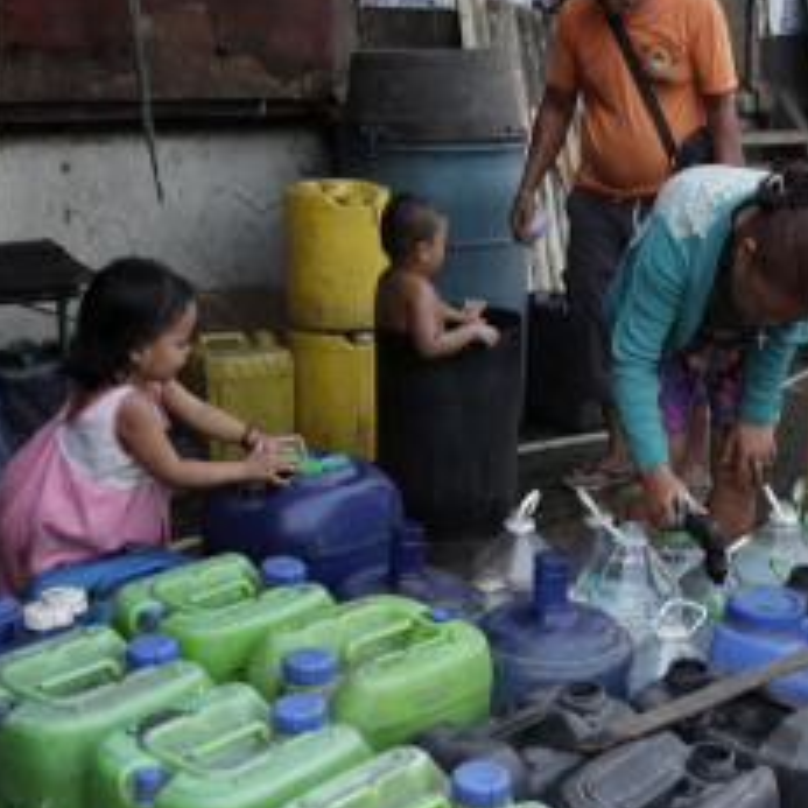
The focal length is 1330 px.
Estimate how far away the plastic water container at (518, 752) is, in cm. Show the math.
Endpoints: (441, 769), (632, 709)
Physical span ≈ 32.6 cm
Apparent span = √((632 − 441)² + (769 − 709)²) = 200 px
Depth = focal length × physical span / apparent span = 1330 × 32.6 / 200 = 216.8 cm
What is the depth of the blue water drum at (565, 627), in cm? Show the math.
Endpoints: (549, 547), (549, 688)
Physical span ≈ 27.5 cm
Apparent span = 688 − 547 = 141 px
Depth = focal length × physical span / apparent span = 1330 × 27.5 / 141 = 259.4 cm
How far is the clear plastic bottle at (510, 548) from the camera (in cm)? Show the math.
Endpoints: (541, 491), (471, 586)
Physical span ≈ 28.2 cm
Apparent span = √((541 − 471)² + (586 − 491)²) = 118 px
Depth = focal length × physical span / apparent span = 1330 × 28.2 / 118 = 317.8 cm
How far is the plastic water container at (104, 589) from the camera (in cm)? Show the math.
Endpoints: (23, 598), (189, 560)
Physical span ≈ 35.0 cm
Apparent span = √((189 − 23)² + (598 − 560)²) = 170 px
Depth = focal length × physical span / apparent span = 1330 × 35.0 / 170 = 273.8 cm
